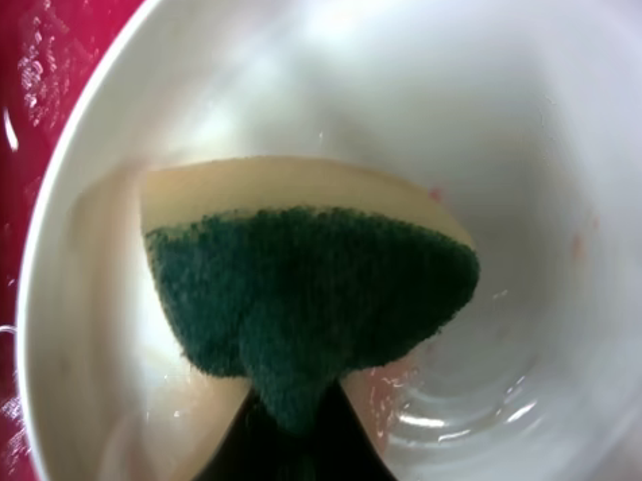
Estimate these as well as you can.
Question: Tell me the distance from the viewpoint to the point at (381, 391). Give it in inches.
Answer: 4.2 inches

Question: Could you check which is nearer to the camera, the point at (65, 355) or the point at (568, 321)?
Answer: the point at (65, 355)

Question: From this vantage point, how far off is the point at (296, 113)? Give it in inches.
Answer: 3.4 inches

Question: Give me the depth of the point at (285, 253). Give it in inches.
Answer: 2.9 inches

Question: Determine the distance from the point at (381, 391) to the point at (406, 249). Give it in inches.
Answer: 1.7 inches

